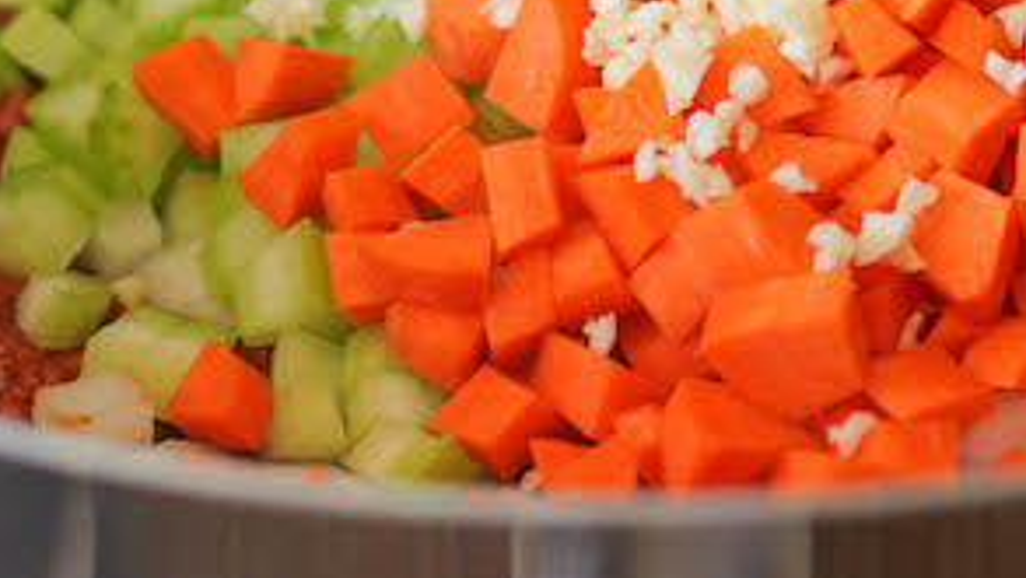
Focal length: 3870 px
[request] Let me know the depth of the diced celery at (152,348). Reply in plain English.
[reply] The depth is 43.2 cm.
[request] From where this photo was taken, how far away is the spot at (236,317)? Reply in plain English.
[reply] Roughly 44.3 cm from the viewpoint.
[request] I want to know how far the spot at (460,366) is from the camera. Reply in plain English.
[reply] That's 41.9 cm.
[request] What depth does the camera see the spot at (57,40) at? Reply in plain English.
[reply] That's 47.1 cm.
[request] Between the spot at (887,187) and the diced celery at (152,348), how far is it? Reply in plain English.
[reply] The distance is about 8.6 cm.
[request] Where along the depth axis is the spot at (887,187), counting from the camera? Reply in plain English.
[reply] It's roughly 41.0 cm from the lens.
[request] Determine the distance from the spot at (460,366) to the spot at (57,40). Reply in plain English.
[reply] Roughly 8.0 cm in a straight line.
